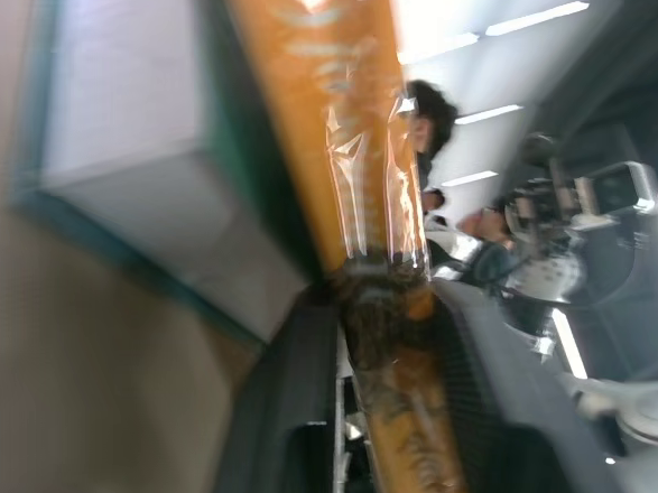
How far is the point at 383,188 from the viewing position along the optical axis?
3.35 inches

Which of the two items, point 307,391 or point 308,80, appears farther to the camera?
point 308,80

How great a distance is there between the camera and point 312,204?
0.284 feet

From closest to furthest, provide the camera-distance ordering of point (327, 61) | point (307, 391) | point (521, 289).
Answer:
point (307, 391) < point (327, 61) < point (521, 289)

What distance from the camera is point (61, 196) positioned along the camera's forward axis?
0.286 ft

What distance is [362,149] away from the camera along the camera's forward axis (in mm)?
85

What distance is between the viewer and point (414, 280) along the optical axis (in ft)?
0.283

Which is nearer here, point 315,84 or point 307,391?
point 307,391

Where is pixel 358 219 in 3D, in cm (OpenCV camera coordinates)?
(0.6, -0.5, 8.6)

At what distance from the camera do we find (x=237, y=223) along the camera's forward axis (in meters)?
0.101

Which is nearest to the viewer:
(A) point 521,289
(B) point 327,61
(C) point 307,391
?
(C) point 307,391

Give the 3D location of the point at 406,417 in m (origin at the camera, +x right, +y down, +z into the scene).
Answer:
(0.016, 0.035, 0.090)

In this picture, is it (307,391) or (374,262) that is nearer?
(307,391)

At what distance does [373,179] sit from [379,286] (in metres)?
0.021

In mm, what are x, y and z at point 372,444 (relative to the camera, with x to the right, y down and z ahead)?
(9, 43, 94)

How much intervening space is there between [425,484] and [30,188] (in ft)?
0.320

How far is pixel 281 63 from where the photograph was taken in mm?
84

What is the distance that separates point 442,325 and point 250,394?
3.8cm

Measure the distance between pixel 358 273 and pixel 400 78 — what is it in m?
0.039

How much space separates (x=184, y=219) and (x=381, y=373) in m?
0.054

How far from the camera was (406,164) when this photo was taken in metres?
0.085

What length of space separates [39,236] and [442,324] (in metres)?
0.081

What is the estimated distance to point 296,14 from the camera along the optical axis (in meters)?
0.083
